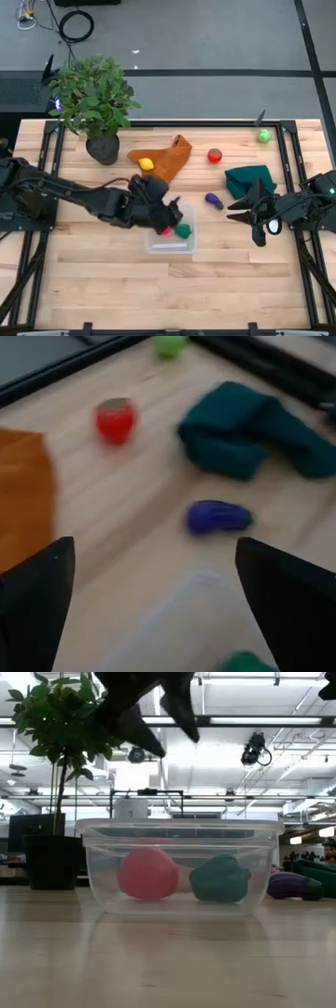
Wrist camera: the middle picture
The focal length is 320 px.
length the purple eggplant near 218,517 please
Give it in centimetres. 7 cm
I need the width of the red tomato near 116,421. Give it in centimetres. 5 cm
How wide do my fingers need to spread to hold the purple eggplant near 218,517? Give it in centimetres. 3 cm
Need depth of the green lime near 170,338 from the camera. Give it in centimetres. 50 cm
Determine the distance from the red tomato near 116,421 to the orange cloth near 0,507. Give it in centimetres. 16 cm
